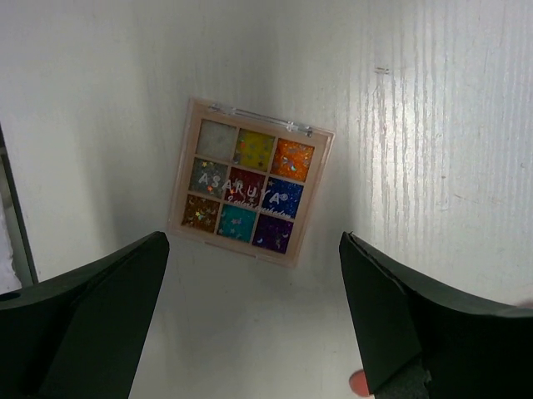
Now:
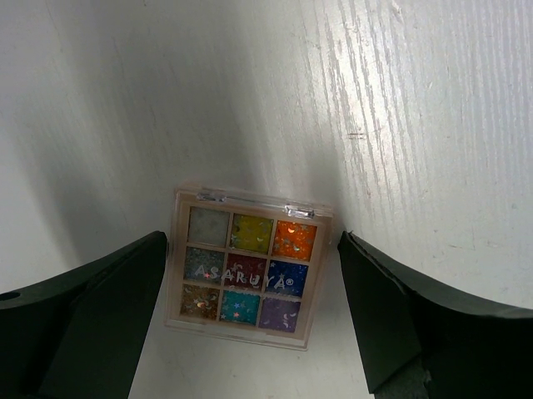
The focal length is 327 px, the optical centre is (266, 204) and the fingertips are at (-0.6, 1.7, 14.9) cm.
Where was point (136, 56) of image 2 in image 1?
out of view
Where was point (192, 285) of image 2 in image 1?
[196, 196]
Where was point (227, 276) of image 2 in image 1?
[228, 186]
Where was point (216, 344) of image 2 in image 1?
[212, 254]
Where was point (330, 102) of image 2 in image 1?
[363, 35]
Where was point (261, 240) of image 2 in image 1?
[262, 157]
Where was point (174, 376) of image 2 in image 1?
[173, 282]
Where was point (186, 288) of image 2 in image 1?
[190, 200]
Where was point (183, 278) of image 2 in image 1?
[188, 189]
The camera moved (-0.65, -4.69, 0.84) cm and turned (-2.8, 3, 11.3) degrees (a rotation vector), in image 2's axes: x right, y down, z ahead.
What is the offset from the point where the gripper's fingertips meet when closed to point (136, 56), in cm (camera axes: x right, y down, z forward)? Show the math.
Same point in image 1: out of view, so can't triangulate
Depth: about 13.1 cm
Right of the camera = (x - centre x) * depth / focal length = (136 - 266) * 13.1 / 327 = -5.2 cm
Down from the camera = (y - centre y) * depth / focal length = (56 - 204) * 13.1 / 327 = -5.9 cm
From the fingertips = (right, down, depth) - fingertips = (-5.2, -5.9, 13.1) - (-0.6, 1.7, 14.9) = (-4.6, -7.6, -1.8) cm
Is that point where the fingertips would close? no
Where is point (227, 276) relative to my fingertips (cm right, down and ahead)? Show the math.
Same point in image 1: (228, 186)
Lens distortion: small
With the camera's turn undone = (228, 186) rotated by (2.8, -3, -11.3) degrees = (206, 179)
Disparity in y = 179 - 276 = -97 px
Pixels from centre = 179 - 204 = -25 px
Depth = (focal length * move down - pixels from centre * move ahead) / disparity = (327 * (-4.69) - (-25) * 0.84) / (-97) = (-1533.63 - (-21)) / (-97) = -1512.63 / (-97) = 15.6 cm
Right of the camera = (x - centre x) * depth / focal length = (227 - 266) * 15.6 / 327 = -1.9 cm
Down from the camera = (y - centre y) * depth / focal length = (276 - 204) * 15.6 / 327 = 3.4 cm
From the fingertips = (right, down, depth) - fingertips = (-1.9, 3.4, 15.6) - (-0.6, 1.7, 14.9) = (-1.3, 1.7, 0.7) cm
Is that point where the fingertips would close? maybe
